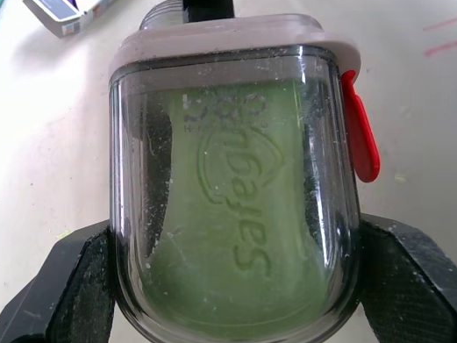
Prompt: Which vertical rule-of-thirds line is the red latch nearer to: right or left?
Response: right

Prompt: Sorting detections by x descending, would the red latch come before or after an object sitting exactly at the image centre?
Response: before

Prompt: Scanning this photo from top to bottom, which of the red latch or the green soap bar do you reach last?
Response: the green soap bar

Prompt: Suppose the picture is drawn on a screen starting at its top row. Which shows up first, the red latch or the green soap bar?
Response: the red latch

